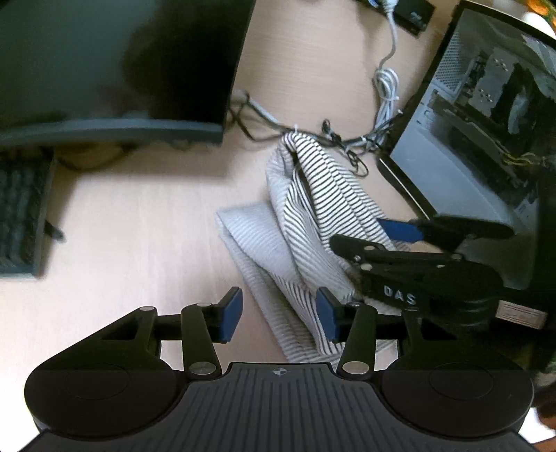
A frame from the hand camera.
(1) Would you say the spot at pixel (282, 65) or the spot at pixel (257, 336) is farther from the camera? Tell me briefly.
Solution: Farther: the spot at pixel (282, 65)
(2) How far does the spot at pixel (82, 101) lie from the point of view of this shot? Answer in a sentence.
Solution: It's roughly 14.0 cm from the lens.
(3) i need the depth for the spot at pixel (454, 90)
Answer in a sentence.
Solution: The depth is 32.2 cm.
(4) I need the actual distance from the spot at pixel (263, 247) to the spot at pixel (223, 282), not the on-screen one. Tell me briefly.
Solution: Roughly 4.7 cm.
